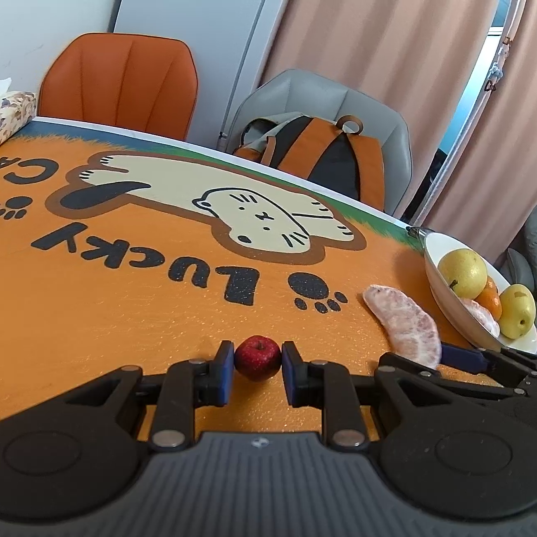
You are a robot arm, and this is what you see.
Can I get the width of the small red apple in cm? Format: JSON
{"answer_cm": 2.2}

The orange-and-black backpack at (308, 148) is how far from the small red apple at (258, 358) in cm? Format: JSON
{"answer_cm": 59.9}

In this image, which is closer: the orange-and-black backpack or the white plate? Format: JSON
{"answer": "white plate"}

